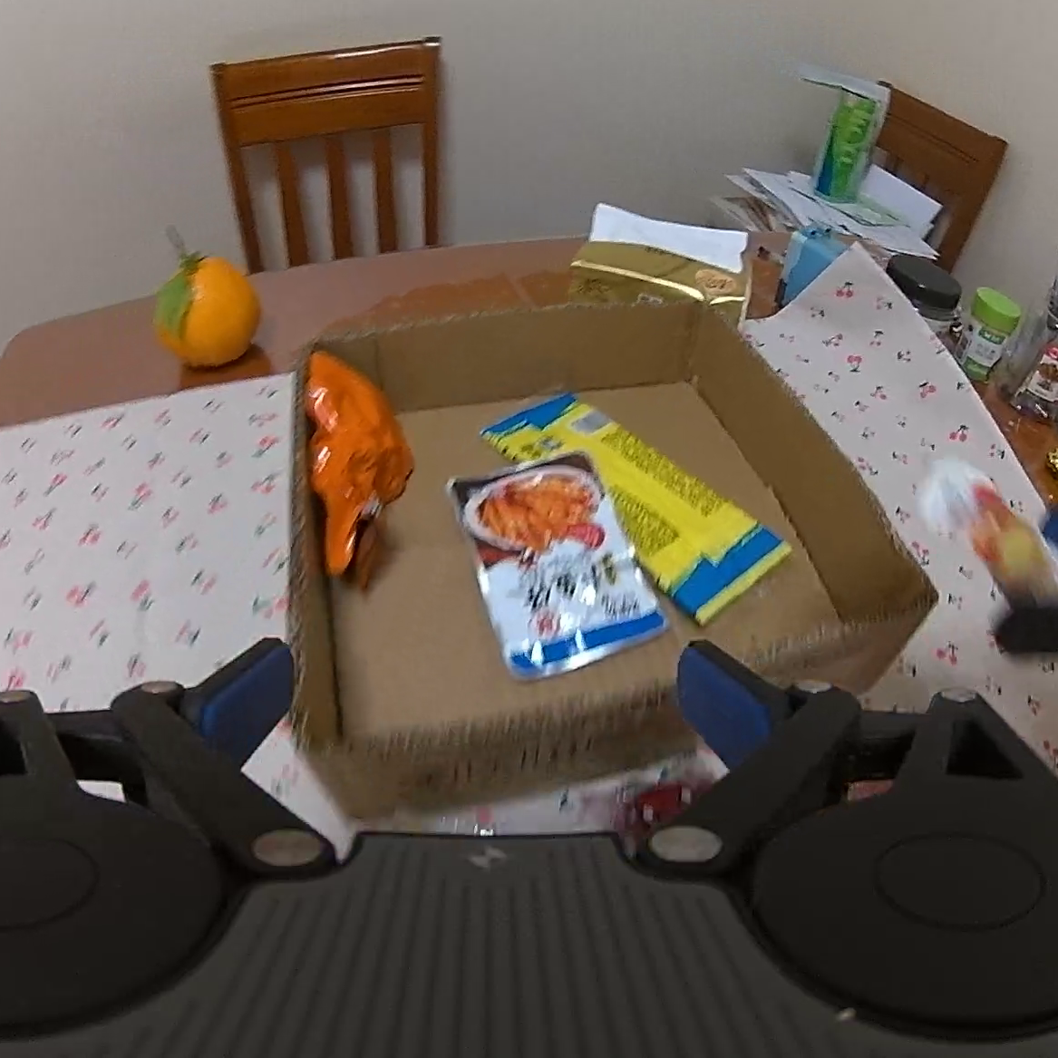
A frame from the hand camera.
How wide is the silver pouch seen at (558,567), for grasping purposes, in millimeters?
Looks like 74 millimeters.
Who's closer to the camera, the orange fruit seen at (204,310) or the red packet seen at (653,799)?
That would be the red packet.
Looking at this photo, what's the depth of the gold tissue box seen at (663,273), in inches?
Around 17.9 inches.
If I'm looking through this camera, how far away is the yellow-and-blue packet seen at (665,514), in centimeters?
Roughly 32.4 centimeters from the viewpoint.
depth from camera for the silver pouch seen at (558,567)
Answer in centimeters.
That's 30.4 centimeters.
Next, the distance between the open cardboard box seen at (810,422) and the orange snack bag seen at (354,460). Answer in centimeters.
It comes to 22.5 centimeters.
